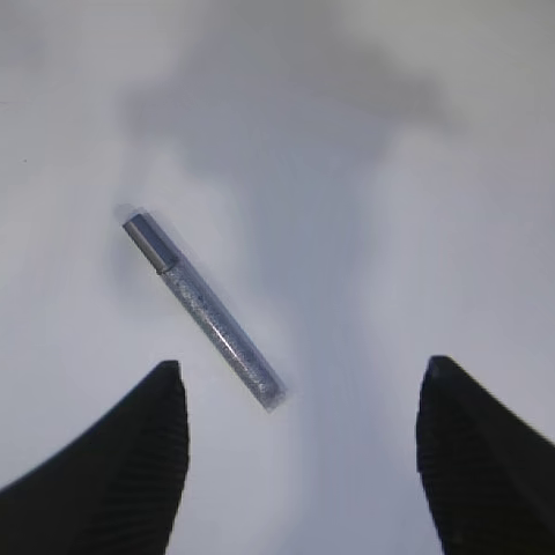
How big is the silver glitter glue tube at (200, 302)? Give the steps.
Real size ≈ 12.9 cm
Endpoints: (133, 217), (279, 402)
Apparent size = √((279 − 133)² + (402 − 217)²) = 236 px
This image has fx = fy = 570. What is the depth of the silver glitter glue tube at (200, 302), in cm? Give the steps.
Depth = focal length × real size ÷ apparent size = 570 × 12.9 ÷ 236 = 31.2 cm
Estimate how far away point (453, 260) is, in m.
0.332
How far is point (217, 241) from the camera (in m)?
0.311
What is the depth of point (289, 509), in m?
0.333
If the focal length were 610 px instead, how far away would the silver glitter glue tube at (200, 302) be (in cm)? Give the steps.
Depth = focal length × real size ÷ apparent size = 610 × 12.9 ÷ 236 = 33.3 cm
